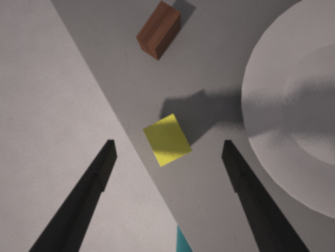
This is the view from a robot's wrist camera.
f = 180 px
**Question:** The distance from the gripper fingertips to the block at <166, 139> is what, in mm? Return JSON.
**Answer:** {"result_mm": 12}

